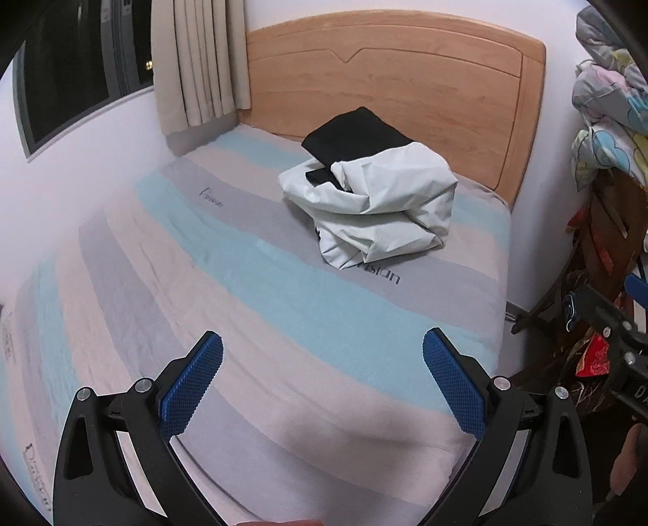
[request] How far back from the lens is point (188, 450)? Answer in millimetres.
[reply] 234 millimetres
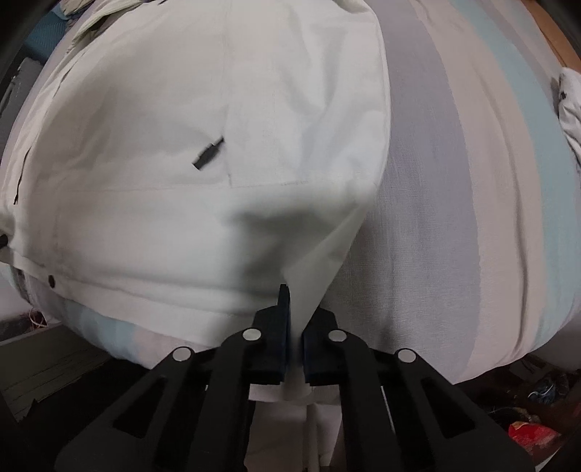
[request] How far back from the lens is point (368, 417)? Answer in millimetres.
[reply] 42 millimetres
